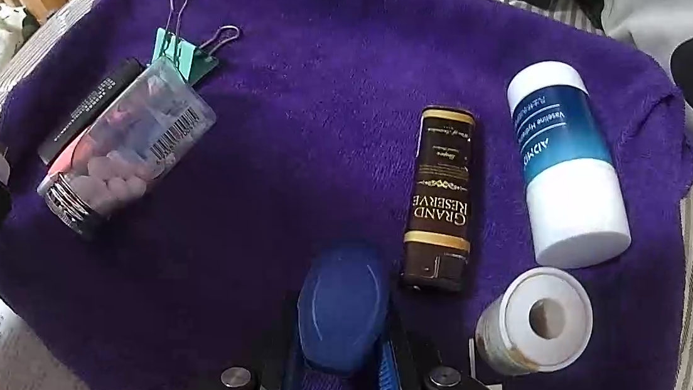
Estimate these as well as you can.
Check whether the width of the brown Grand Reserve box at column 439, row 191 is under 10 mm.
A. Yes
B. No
B
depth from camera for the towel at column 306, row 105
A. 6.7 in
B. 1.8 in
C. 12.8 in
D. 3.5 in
A
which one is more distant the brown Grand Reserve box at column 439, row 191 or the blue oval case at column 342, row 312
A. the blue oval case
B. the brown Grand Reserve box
B
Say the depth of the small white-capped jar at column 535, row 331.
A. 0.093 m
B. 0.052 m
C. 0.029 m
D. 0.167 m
A
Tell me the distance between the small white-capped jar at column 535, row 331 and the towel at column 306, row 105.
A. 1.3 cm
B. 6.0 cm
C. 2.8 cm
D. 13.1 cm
D
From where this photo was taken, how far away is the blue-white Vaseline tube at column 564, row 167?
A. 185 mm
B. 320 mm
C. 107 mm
C
